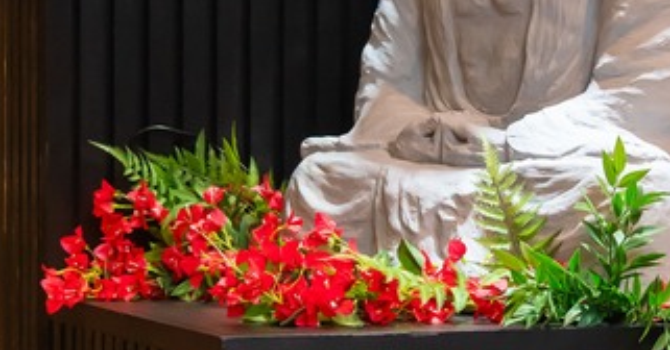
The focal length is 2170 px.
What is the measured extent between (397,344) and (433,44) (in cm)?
95

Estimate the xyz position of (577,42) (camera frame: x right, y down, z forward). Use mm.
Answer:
(400, -219, 3567)

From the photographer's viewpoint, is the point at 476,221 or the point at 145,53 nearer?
the point at 476,221

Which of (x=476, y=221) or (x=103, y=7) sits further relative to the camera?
(x=103, y=7)

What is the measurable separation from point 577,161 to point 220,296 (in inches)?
22.5

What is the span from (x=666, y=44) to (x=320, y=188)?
2.04 feet

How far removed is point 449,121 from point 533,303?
600 millimetres

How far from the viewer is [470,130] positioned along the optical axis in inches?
138

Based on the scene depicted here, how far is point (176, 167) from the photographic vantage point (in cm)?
371

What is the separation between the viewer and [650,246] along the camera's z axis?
3.17 meters

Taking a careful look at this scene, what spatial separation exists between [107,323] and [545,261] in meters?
0.81

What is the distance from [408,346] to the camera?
117 inches

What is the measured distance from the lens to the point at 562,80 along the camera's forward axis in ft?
11.7

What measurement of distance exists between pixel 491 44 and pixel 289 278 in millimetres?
786

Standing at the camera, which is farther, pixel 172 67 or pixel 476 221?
pixel 172 67

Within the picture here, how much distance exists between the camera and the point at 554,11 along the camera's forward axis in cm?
359

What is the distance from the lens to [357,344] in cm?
295

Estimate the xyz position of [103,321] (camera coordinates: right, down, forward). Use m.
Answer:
(-0.37, 0.24, 3.50)

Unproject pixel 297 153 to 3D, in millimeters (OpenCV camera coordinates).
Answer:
(-69, -40, 3990)

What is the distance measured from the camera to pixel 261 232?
3.20 metres

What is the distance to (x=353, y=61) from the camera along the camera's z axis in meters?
4.04
